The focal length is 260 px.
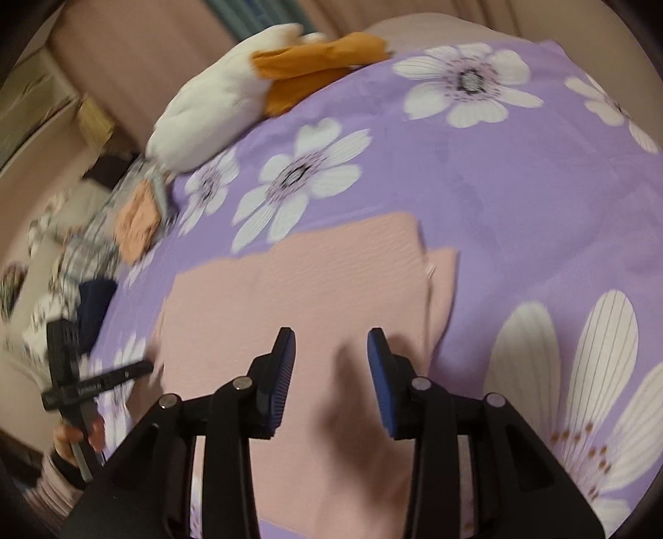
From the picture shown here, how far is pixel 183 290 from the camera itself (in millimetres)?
352

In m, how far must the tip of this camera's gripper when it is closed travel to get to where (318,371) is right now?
0.06

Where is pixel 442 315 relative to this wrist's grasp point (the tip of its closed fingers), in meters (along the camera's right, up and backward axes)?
(0.069, 0.008, -0.022)

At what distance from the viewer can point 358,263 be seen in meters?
0.21

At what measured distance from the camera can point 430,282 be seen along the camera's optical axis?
0.531 feet

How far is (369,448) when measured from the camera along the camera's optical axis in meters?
0.13

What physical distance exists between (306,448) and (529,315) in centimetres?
17.4

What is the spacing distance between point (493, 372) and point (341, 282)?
0.14m

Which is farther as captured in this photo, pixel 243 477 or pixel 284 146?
pixel 284 146

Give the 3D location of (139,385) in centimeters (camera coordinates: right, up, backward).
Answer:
(-31.3, -18.4, -29.2)

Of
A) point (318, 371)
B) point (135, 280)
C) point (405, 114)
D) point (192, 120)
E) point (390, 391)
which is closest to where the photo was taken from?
point (390, 391)

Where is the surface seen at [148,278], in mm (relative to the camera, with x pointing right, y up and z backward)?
(-446, -18, -501)

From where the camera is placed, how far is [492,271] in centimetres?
15.6

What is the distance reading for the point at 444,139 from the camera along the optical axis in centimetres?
25.8

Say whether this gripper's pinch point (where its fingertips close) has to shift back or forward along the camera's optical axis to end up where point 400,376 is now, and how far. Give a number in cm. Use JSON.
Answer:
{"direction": "back", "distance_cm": 4.6}

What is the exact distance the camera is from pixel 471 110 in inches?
10.45

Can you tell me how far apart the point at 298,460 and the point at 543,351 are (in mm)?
178

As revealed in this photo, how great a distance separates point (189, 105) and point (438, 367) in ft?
2.06

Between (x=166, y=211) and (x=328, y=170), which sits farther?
(x=166, y=211)

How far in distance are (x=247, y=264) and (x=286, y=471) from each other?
225 millimetres

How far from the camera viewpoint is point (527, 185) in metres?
0.17

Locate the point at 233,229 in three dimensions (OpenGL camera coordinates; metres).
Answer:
(-0.158, 0.066, -0.381)

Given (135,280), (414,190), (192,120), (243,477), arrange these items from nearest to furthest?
1. (243,477)
2. (414,190)
3. (192,120)
4. (135,280)

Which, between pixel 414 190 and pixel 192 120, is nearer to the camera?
pixel 414 190

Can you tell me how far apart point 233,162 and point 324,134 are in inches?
8.74

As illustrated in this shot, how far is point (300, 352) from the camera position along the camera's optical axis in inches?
7.59

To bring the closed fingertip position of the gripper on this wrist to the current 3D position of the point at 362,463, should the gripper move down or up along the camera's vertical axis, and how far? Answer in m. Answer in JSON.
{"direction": "down", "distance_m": 0.082}
